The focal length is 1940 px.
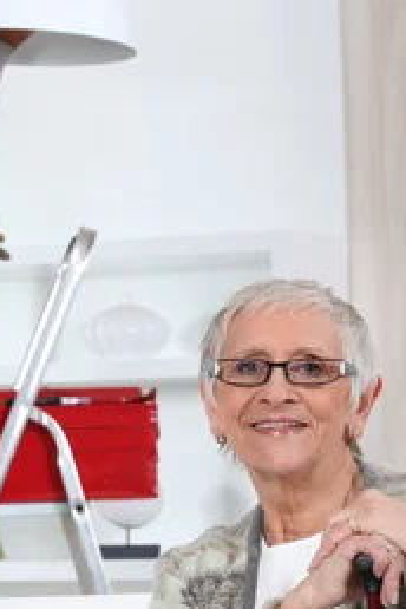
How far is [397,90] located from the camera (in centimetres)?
570

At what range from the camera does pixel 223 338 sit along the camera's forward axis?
6.75 feet

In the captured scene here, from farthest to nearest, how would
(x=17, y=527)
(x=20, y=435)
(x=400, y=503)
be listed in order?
(x=17, y=527) > (x=20, y=435) > (x=400, y=503)

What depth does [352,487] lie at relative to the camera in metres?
2.06

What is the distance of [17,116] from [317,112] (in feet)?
3.08

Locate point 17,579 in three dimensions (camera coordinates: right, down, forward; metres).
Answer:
(-0.48, 0.71, 4.97)

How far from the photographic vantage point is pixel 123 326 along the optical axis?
18.0 feet

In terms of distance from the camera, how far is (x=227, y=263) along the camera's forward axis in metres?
5.59

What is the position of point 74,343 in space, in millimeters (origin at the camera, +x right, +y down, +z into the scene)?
(-386, 117, 5810)

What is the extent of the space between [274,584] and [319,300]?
0.30 m

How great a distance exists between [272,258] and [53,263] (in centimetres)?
64

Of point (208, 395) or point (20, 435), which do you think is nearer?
point (208, 395)

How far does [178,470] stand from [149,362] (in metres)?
0.52

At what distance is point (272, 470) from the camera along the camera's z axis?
201 cm

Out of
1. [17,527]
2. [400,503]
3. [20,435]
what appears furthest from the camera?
[17,527]

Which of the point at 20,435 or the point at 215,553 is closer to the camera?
the point at 215,553

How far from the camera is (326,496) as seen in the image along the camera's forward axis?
80.2 inches

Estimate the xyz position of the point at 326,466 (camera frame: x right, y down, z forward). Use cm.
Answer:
(13, 17, 203)

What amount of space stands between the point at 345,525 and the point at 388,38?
13.4ft

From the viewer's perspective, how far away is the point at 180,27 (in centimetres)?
587

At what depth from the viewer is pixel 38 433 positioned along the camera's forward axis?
4453mm

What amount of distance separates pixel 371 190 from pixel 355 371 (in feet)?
12.1

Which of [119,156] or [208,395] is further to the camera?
[119,156]
